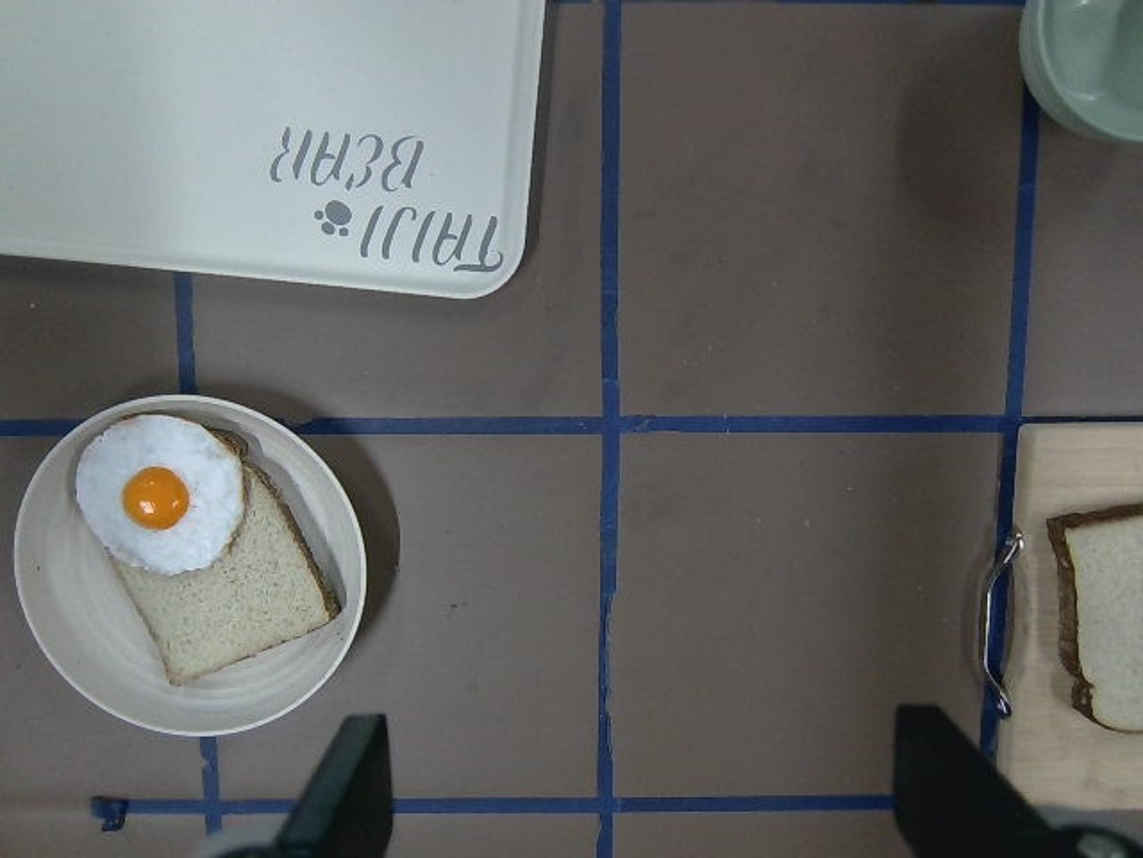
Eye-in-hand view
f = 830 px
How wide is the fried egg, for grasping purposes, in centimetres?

About 9.4 cm.

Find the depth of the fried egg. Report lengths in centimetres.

I'd say 45.6 cm.

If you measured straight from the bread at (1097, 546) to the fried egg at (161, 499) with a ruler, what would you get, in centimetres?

Roughly 52.8 cm.

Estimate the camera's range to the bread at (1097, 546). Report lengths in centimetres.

47.5 cm from the camera.

